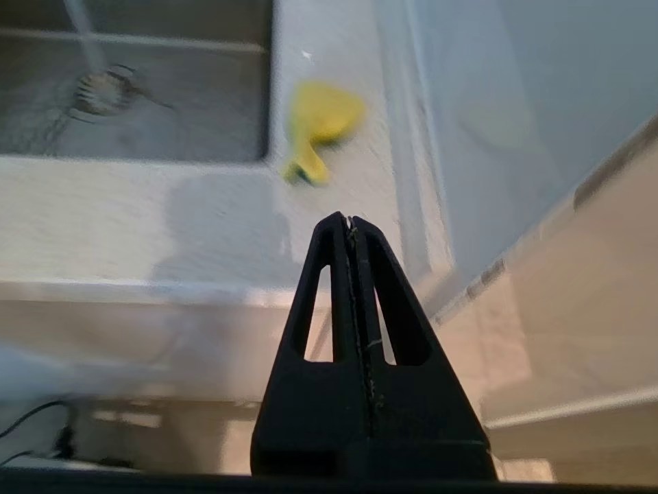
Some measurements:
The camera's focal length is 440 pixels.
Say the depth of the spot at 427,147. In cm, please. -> Close to 35.5 cm.
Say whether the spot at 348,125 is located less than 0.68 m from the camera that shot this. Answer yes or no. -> Yes
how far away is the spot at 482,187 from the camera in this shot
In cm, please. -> It's about 27.5 cm away.
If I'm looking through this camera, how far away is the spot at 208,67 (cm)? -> Roughly 67.1 cm.
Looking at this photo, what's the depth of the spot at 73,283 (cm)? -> Close to 30.3 cm.
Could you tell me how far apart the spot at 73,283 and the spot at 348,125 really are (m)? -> Somewhere around 0.251 m.
